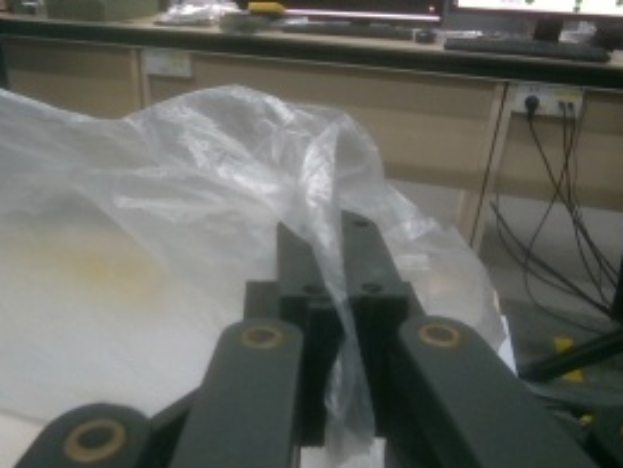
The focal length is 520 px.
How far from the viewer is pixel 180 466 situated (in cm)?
5.0

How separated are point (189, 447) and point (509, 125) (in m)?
1.665

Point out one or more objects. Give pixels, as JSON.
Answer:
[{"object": "film", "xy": [68, 254]}]

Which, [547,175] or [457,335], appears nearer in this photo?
[457,335]

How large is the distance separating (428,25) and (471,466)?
196.7 centimetres

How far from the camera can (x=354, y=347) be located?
83 millimetres

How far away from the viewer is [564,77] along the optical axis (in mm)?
1138

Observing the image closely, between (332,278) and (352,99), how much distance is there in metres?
1.624

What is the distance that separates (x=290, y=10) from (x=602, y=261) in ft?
4.427

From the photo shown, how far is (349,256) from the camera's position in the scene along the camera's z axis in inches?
3.71

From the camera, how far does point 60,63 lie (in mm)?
1783

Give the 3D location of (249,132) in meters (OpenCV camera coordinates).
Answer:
(-0.019, -0.031, 0.159)

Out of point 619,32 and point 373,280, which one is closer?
point 373,280

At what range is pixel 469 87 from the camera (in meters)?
1.550

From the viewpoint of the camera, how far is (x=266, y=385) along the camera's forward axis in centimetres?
6.2

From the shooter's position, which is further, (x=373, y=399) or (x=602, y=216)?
(x=602, y=216)

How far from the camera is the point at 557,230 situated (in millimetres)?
1841

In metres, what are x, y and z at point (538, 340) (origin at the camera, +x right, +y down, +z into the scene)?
(0.660, 0.310, 1.573)
